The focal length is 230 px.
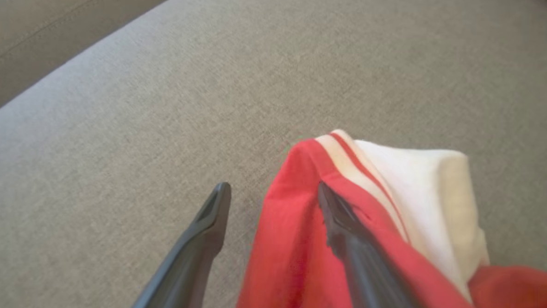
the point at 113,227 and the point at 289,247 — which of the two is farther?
the point at 113,227

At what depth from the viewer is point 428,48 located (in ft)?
0.511

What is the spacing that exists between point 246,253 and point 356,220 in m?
0.058

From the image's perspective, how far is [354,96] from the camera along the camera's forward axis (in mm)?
142

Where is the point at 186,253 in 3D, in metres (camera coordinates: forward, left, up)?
(0.068, 0.027, -0.031)

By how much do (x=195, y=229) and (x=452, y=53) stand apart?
7.61 inches

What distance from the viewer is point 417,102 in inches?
5.47

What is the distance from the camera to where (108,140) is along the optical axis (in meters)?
0.137

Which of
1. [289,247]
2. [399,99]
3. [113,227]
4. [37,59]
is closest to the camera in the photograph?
[289,247]

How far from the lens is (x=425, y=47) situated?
0.156 meters

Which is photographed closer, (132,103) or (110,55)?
(132,103)

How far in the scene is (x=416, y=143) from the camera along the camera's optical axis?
5.07 inches

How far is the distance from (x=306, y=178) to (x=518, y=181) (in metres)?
0.124

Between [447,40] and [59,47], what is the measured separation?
40.9 centimetres

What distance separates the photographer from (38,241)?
114 mm

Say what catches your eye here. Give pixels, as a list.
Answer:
- striped band (347,153)

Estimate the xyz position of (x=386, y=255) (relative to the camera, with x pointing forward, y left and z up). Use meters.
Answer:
(0.064, -0.034, -0.030)

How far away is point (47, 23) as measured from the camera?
0.263 meters
